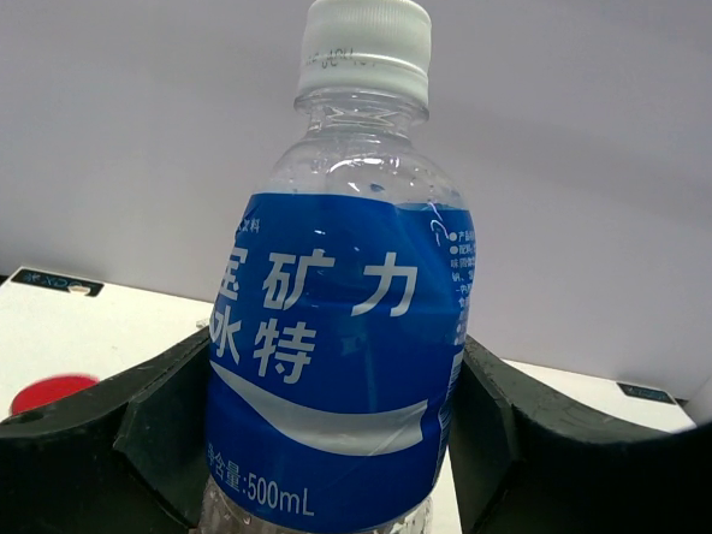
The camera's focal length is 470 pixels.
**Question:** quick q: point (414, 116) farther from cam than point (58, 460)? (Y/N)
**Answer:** Y

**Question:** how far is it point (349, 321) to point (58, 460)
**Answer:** 48 mm

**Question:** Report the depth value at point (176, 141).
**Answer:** 588 mm

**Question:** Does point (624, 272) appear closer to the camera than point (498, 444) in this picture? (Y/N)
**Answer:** N

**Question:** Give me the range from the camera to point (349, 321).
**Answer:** 86 mm

